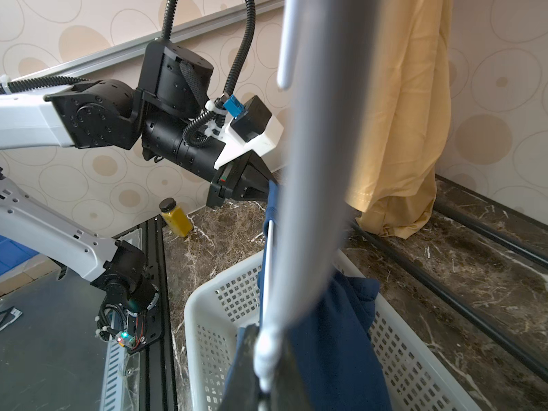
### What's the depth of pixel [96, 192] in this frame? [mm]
641

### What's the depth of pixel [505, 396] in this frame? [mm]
302

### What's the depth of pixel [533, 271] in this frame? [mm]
398

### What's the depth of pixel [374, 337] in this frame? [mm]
332

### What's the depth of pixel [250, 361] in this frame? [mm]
71

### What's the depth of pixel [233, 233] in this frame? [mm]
618

